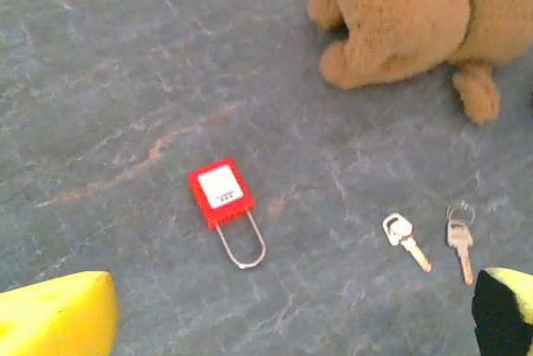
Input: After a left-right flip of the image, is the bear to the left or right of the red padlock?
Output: left
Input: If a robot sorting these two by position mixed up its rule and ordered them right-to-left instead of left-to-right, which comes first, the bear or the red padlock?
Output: the bear
